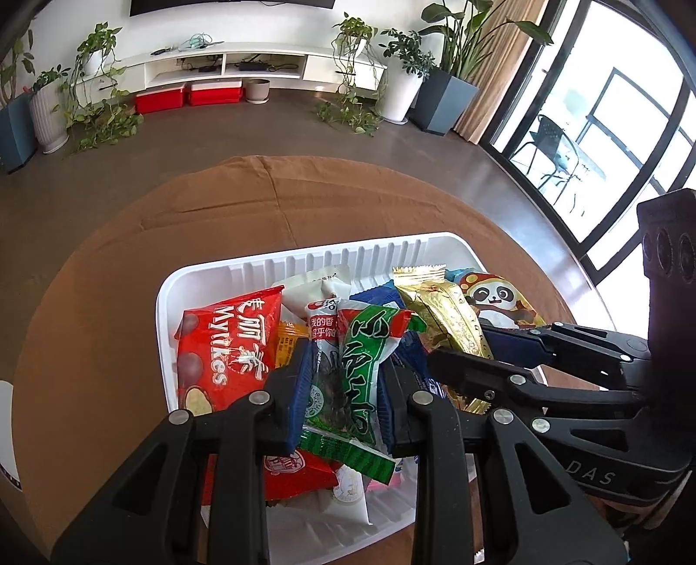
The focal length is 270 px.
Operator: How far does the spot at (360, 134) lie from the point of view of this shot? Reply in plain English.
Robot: About 1.55 m from the camera.
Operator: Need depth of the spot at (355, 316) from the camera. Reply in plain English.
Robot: The depth is 0.12 m.
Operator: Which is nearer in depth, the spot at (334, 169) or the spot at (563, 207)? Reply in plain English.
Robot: The spot at (334, 169) is nearer.
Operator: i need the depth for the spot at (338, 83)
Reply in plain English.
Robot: The camera is 1.46 m from the spot at (338, 83).
